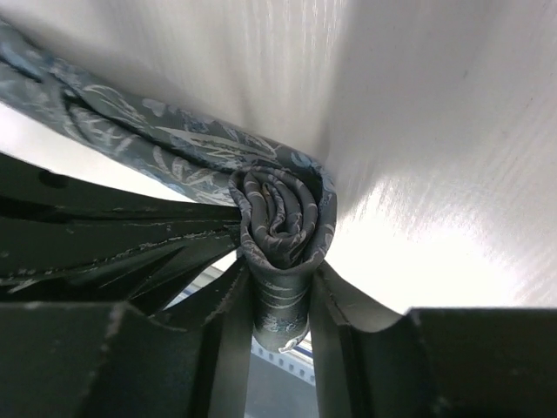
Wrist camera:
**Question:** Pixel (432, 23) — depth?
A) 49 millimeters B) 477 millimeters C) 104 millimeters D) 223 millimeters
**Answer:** C

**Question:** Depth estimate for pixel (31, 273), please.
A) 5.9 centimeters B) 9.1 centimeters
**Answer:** B

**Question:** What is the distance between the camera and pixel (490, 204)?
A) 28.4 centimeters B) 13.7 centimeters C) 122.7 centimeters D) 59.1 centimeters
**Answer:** B

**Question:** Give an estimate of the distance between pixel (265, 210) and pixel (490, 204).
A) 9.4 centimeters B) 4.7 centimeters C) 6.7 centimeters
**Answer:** A

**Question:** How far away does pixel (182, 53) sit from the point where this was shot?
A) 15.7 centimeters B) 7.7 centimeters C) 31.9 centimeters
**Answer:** A

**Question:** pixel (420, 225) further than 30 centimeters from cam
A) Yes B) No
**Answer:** B

